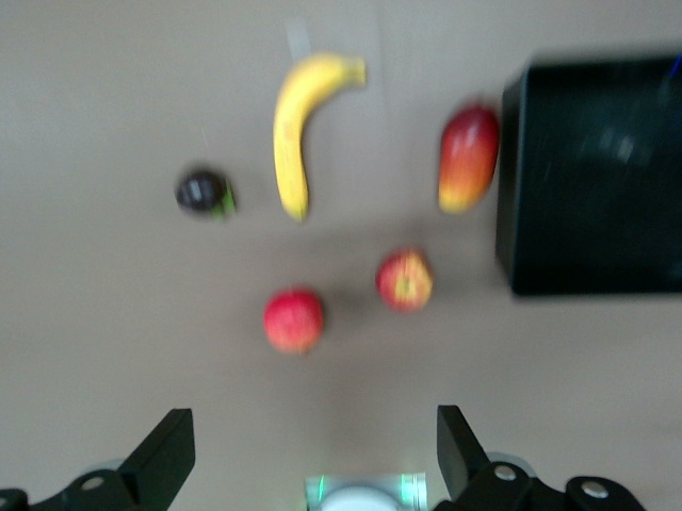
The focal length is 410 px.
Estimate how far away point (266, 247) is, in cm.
55.1
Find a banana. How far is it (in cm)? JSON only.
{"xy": [321, 75], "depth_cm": 45.6}
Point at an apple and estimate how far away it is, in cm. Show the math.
Position in the image: (403, 276)
Opposite edges: (392, 252), (416, 310)
Span in the image = sqrt((416 - 392)**2 + (310 - 252)**2) = 63 px
Actual span ~ 7.6 cm
Distance = focal length * actual span / span in the image = 410 * 7.6 / 63 = 49.5 cm
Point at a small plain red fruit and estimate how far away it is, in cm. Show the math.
Position in the image: (292, 316)
Opposite edges: (293, 289), (293, 352)
Span in the image = 352 - 289 = 63 px
Actual span ~ 8.1 cm
Distance = focal length * actual span / span in the image = 410 * 8.1 / 63 = 52.7 cm
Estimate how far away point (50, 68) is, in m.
0.504
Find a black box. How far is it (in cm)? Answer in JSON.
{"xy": [590, 197], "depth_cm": 49.7}
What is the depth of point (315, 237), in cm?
54.2
